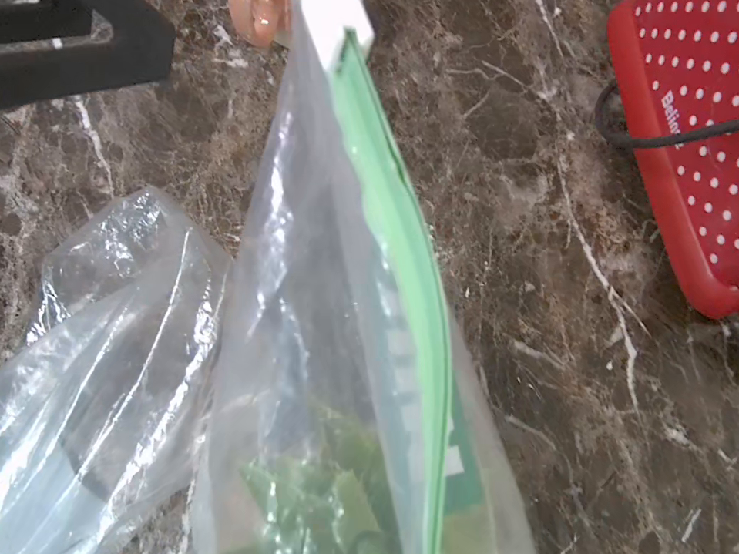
Question: Distance of the spot at 632,132 relative to the spot at 645,361? (in millimeters)
Answer: 181 millimetres.

Question: If I'm looking through this camera, how far away is the spot at 607,274? (in millimeters)
Answer: 401 millimetres.

Question: How far is the spot at 632,132 from me, looking through this camera? (in millimeters)
Answer: 425 millimetres.

Question: Estimate the real-world distance between the spot at 670,498 and the spot at 629,481. (in millimeters)
Answer: 33 millimetres.

